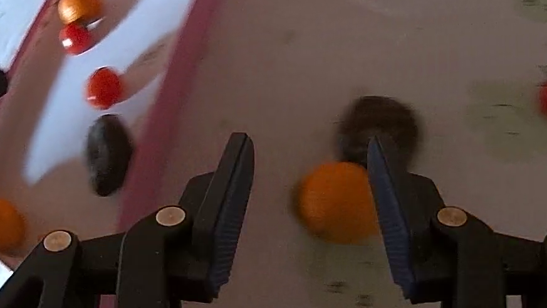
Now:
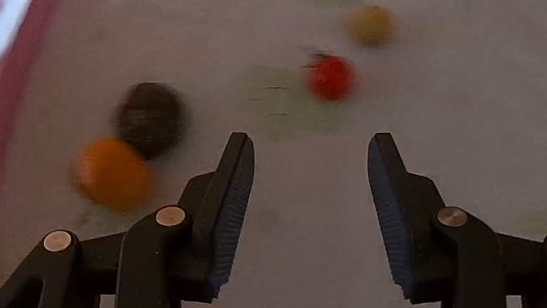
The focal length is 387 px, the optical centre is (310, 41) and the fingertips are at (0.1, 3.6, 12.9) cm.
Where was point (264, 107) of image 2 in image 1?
[494, 126]
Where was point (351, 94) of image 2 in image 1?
out of view
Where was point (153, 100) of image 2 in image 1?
[392, 118]
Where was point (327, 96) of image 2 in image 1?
out of view
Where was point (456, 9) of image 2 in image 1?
out of view
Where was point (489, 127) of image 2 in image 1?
out of view
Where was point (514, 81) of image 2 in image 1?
out of view
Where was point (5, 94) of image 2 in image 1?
[169, 98]
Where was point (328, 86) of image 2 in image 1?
out of view
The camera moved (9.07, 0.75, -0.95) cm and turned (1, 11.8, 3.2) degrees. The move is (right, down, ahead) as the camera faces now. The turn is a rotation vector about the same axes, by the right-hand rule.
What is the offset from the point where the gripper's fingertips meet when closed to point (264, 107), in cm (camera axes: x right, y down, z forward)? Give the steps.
Same point in image 1: (494, 126)
Lens distortion: too large to triangulate
Estimated depth: about 22.3 cm
Right of the camera = (x - centre x) * depth / focal length = (264 - 310) * 22.3 / 387 = -2.7 cm
Down from the camera = (y - centre y) * depth / focal length = (107 - 41) * 22.3 / 387 = 3.8 cm
From the fingertips = (right, down, depth) - fingertips = (-2.7, 3.8, 22.3) - (0.1, 3.6, 12.9) = (-2.8, 0.2, 9.4) cm
Between the fingers? no
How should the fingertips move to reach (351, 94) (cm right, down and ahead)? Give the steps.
Same point in image 1: out of view, so can't triangulate
Estimated depth: about 22.4 cm
Right of the camera = (x - centre x) * depth / focal length = (351 - 310) * 22.4 / 387 = 2.4 cm
Down from the camera = (y - centre y) * depth / focal length = (94 - 41) * 22.4 / 387 = 3.1 cm
From the fingertips = (right, down, depth) - fingertips = (2.4, 3.1, 22.4) - (0.1, 3.6, 12.9) = (2.3, -0.5, 9.5) cm
Between the fingers? no
